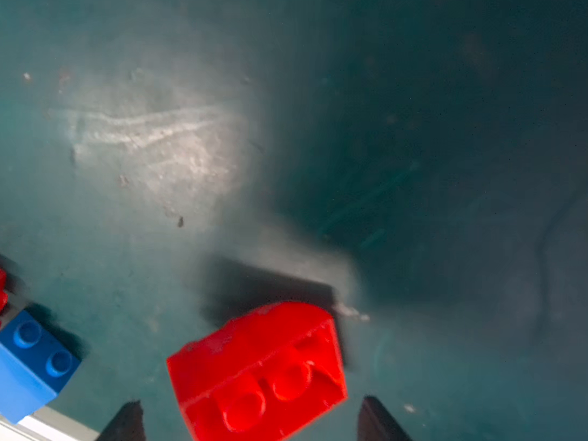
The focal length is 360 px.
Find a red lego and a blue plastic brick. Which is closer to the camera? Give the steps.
Red lego: pixel (259, 378), depth ≈ 10.4 cm
Blue plastic brick: pixel (19, 371), depth ≈ 13.7 cm
Comparison: 10.4 < 13.7
Closer: red lego
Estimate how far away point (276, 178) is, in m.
0.099
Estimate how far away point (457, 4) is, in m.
0.074
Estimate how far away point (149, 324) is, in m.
0.134
